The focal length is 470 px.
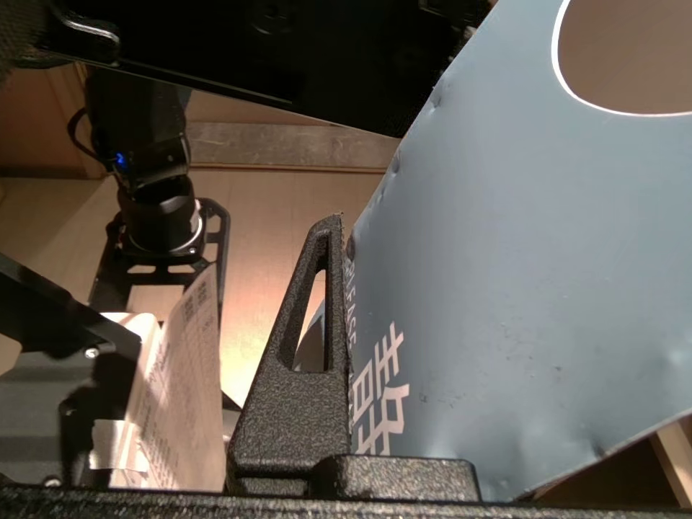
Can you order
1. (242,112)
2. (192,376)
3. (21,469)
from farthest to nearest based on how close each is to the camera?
1. (242,112)
2. (192,376)
3. (21,469)

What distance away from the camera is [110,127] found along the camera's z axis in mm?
403

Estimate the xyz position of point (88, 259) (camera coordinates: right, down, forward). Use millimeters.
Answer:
(-696, 1, 1201)

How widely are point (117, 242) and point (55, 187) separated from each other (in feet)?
3.46

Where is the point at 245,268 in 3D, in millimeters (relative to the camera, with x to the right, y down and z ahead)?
(-270, 25, 1217)

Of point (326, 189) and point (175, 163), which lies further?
point (326, 189)

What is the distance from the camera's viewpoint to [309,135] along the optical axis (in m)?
1.58

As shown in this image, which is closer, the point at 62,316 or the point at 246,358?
the point at 62,316

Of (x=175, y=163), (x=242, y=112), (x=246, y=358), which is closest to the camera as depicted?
(x=175, y=163)

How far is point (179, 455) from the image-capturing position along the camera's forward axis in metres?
0.30

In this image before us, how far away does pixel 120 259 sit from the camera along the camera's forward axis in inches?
21.97

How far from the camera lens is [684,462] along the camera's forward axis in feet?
1.78

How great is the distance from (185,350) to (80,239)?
1140 mm

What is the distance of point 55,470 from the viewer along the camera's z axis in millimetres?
182

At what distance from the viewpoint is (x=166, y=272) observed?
56.4 centimetres

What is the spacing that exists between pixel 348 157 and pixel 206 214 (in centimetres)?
96.2

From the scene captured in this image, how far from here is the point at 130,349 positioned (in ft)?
0.75

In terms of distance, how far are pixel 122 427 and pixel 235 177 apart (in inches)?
51.84

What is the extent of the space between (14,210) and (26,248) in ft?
0.61

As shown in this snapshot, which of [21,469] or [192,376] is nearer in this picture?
[21,469]

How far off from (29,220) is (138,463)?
1374 millimetres

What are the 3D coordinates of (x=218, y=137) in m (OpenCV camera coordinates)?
(-0.442, -0.417, 1.564)

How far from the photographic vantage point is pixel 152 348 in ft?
0.82
